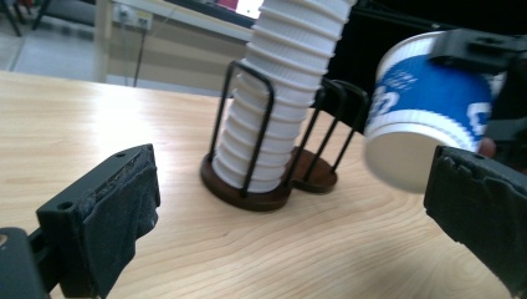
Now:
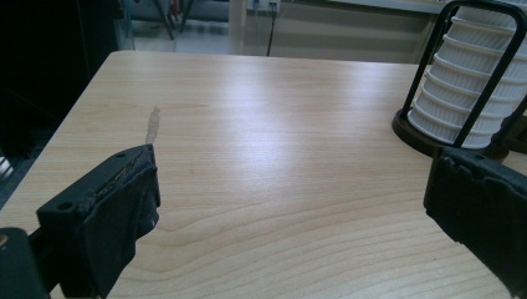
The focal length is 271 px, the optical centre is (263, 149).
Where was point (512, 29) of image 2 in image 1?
[266, 92]
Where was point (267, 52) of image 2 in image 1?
[136, 70]
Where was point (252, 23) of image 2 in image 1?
[119, 36]
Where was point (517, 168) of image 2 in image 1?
[297, 207]
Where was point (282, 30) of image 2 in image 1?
[153, 48]
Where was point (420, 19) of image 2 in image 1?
hidden
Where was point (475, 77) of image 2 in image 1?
[250, 131]
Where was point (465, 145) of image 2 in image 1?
[250, 189]
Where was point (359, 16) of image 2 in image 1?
[233, 47]
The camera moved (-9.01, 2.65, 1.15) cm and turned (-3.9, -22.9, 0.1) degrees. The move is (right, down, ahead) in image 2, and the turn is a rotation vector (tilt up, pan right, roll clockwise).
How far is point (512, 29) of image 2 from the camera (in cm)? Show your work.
Same point in image 1: (266, 92)
Lens distortion: small
Corrected for the turn = (266, 92) rotated by (3.9, 22.9, -0.1) degrees = (382, 66)
Disparity in x = 382 - 512 = -130 px
Pixels from centre = 382 - 263 = 119 px
Depth = (focal length * move right - pixels from centre * move ahead) / disparity = (271 * (-9.01) - 119 * 1.15) / (-130) = (-2441.71 - 136.85) / (-130) = -2578.56 / (-130) = 19.8 cm
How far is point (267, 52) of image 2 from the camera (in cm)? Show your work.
Same point in image 1: (136, 70)
Lens distortion: small
Corrected for the turn = (136, 70) rotated by (3.9, 22.9, -0.1) degrees = (251, 58)
Disparity in x = 251 - 267 = -16 px
Pixels from centre = 251 - 263 = -12 px
Depth = (focal length * move right - pixels from centre * move ahead) / disparity = (271 * (-9.01) - (-12) * 1.15) / (-16) = (-2441.71 - (-13.8)) / (-16) = -2427.91 / (-16) = 151.7 cm
